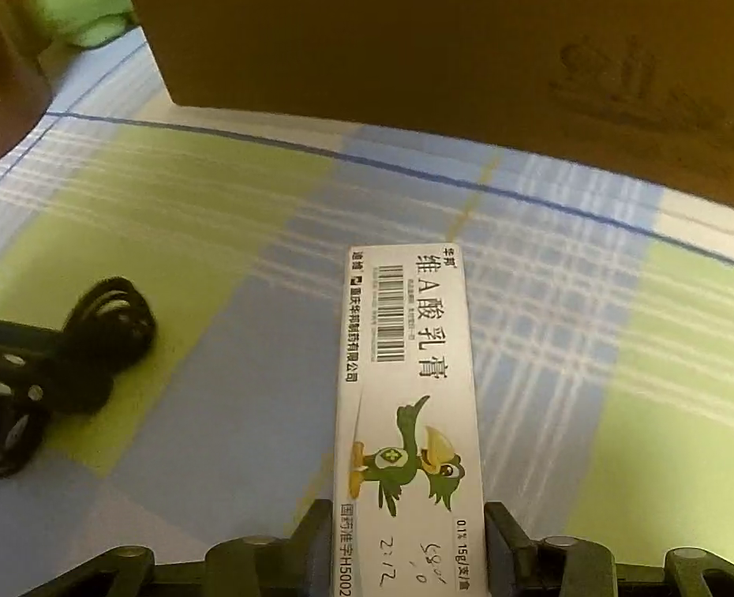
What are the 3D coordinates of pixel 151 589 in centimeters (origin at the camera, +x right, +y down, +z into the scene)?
(-3.4, 4.4, 7.9)

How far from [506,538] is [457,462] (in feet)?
0.101

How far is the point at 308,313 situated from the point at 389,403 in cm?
8.4

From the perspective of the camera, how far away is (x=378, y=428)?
14.2 cm

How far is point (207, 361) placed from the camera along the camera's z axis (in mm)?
216

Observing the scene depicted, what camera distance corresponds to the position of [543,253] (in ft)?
0.738

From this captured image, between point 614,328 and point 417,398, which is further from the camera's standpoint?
point 614,328

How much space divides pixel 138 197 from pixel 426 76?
0.501 ft

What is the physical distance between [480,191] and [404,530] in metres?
0.165

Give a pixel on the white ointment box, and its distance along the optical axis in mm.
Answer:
(406, 444), 138 mm

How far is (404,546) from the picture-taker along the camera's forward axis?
4.78 inches

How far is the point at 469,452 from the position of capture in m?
0.135

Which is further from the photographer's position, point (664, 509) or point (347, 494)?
point (664, 509)

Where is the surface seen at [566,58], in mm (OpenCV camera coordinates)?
(76, -97, 210)

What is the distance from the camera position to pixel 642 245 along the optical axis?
22.2 cm

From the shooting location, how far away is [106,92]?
36.5 cm

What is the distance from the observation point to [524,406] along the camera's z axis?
0.613 ft

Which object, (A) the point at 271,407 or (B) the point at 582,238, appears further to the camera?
(B) the point at 582,238
